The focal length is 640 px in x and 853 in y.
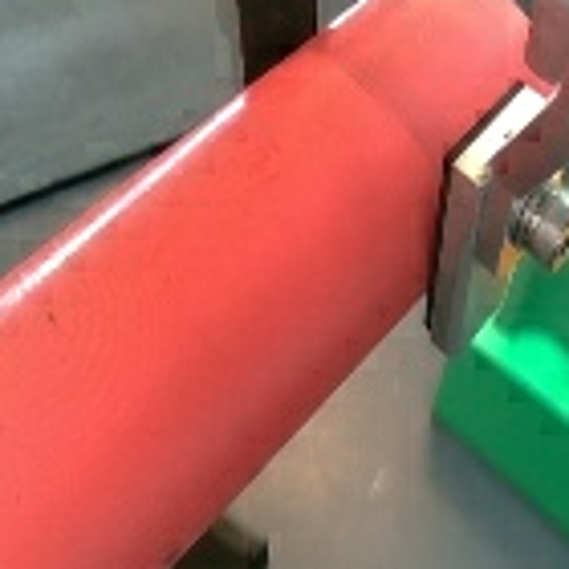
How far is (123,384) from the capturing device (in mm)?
106

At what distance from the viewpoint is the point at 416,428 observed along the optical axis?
345 mm

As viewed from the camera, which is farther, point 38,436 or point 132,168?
point 132,168

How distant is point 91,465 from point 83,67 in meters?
0.397

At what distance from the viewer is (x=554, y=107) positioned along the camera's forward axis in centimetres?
10.8

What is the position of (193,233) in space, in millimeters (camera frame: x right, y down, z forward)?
(-16, -7, 116)

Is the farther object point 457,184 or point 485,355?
point 485,355

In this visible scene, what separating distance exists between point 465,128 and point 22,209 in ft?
1.197

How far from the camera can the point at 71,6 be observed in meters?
0.462

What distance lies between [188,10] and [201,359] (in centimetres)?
44.3

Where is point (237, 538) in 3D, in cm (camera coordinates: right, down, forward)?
(-1.6, 6.5, 21.5)

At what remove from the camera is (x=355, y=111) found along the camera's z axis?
0.128 meters

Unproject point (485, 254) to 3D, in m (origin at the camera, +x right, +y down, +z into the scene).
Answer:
(0.040, -0.005, 0.125)

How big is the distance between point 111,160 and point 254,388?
1.230 feet

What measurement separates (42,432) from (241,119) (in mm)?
60

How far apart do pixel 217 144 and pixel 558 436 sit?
236 millimetres

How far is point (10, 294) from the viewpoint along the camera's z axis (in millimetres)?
114

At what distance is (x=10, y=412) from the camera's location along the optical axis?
0.103 metres

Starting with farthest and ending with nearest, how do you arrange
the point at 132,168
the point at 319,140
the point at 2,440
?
the point at 132,168, the point at 319,140, the point at 2,440

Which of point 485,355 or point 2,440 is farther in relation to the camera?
point 485,355

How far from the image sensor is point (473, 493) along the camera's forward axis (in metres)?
0.321

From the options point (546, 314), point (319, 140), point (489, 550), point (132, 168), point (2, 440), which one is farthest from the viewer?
point (132, 168)

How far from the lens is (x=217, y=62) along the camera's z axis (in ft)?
1.714
